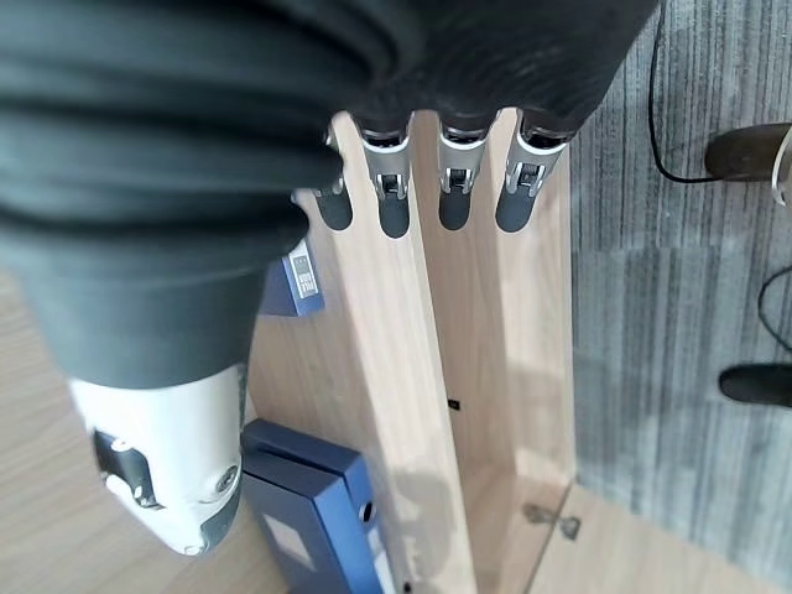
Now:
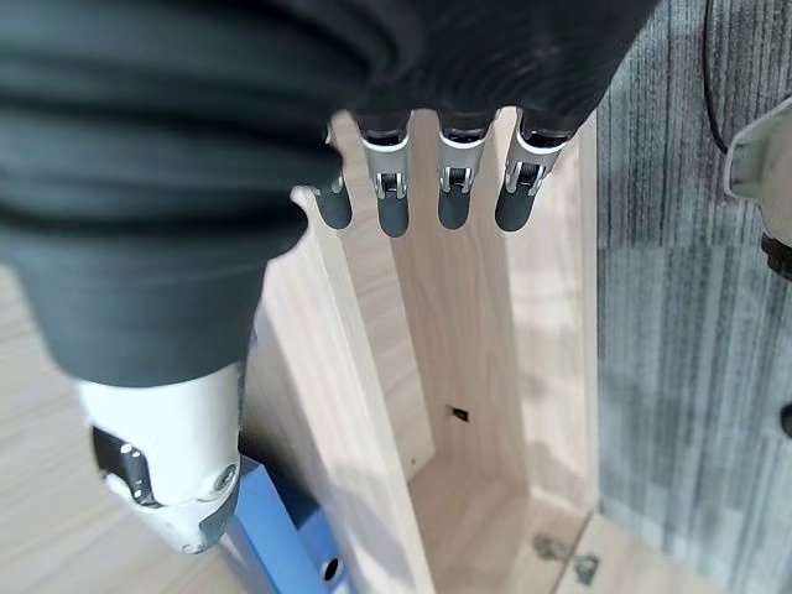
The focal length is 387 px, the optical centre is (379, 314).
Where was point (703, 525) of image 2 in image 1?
[664, 485]
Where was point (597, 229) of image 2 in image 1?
[570, 237]
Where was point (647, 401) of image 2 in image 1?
[614, 379]
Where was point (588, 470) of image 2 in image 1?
[566, 446]
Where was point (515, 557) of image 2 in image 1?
[509, 523]
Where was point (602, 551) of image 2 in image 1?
[582, 513]
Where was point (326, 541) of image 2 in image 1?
[367, 492]
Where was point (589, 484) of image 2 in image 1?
[568, 458]
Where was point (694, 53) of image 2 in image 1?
[643, 102]
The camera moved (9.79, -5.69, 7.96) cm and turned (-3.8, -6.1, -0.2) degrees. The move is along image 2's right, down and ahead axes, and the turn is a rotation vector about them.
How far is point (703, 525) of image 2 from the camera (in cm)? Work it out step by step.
Match in image 1: (664, 485)
Lens distortion: small
Corrected for the turn = (664, 485) rotated by (3.8, 6.1, 0.2) degrees = (723, 470)
Disparity in y = 470 - 525 = -55 px
Pixels from centre = 470 - 314 = 156 px
Depth = (focal length * move down - pixels from centre * move ahead) / disparity = (387 * (-5.69) - 156 * 7.96) / (-55) = (-2202.03 - 1241.76) / (-55) = -3443.79 / (-55) = 62.6 cm
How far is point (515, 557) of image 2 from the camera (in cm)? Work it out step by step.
Match in image 1: (509, 523)
Lens distortion: small
Corrected for the turn = (509, 523) rotated by (3.8, 6.1, 0.2) degrees = (551, 499)
Disparity in y = 499 - 557 = -58 px
Pixels from centre = 499 - 314 = 185 px
Depth = (focal length * move down - pixels from centre * move ahead) / disparity = (387 * (-5.69) - 185 * 7.96) / (-58) = (-2202.03 - 1472.6) / (-58) = -3674.63 / (-58) = 63.4 cm
